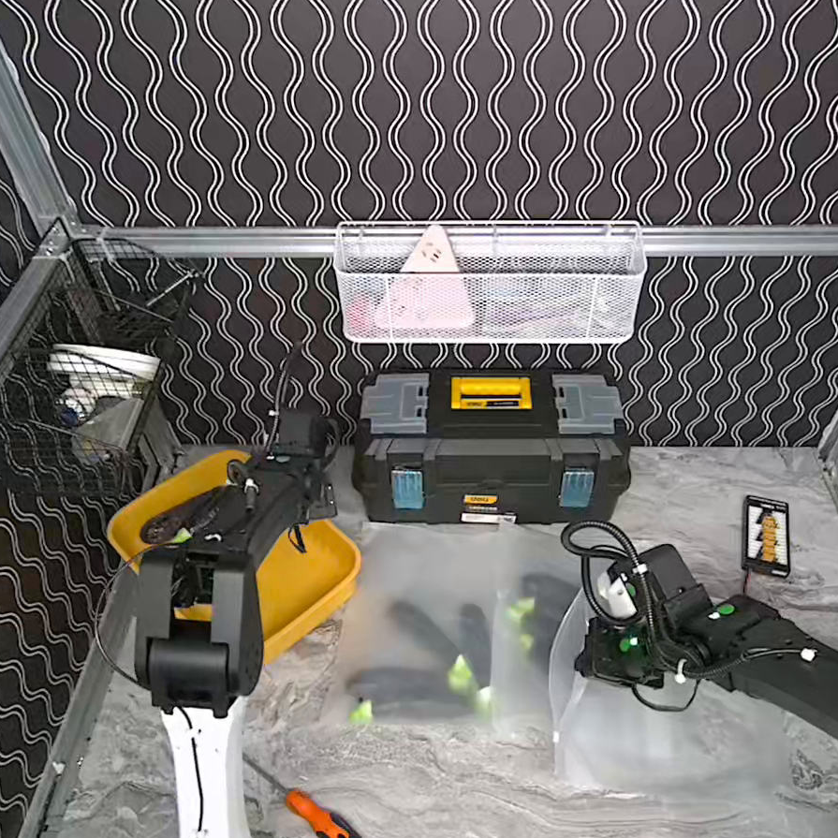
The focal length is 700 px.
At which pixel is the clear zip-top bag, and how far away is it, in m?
(415, 648), 0.975 m
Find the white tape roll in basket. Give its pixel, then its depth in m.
(83, 372), 0.807 m
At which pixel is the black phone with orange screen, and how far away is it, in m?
(764, 521), 1.109 m
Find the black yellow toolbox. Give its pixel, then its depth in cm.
(467, 449), 99.9 cm
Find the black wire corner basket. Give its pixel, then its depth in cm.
(69, 378), 90.7 cm
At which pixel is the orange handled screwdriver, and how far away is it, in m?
(338, 833), 0.804 m
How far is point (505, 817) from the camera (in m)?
0.845
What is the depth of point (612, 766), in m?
0.876
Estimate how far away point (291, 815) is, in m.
0.835
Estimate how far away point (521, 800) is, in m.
0.857
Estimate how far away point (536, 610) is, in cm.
100.2
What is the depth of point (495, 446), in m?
1.000
